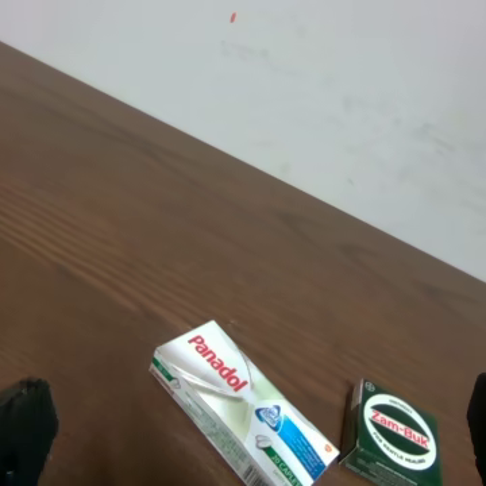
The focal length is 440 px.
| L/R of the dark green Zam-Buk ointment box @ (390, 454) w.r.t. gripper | right |
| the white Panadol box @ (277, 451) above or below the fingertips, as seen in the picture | below |
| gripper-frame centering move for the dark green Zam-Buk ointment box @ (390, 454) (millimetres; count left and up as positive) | [-90, -172] |
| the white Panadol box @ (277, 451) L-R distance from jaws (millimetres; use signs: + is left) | -15 |
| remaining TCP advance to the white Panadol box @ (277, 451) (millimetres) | 98 |
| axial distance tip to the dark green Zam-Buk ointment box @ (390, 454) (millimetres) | 121 |
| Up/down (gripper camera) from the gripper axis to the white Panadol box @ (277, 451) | down |
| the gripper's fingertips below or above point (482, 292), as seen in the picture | below |
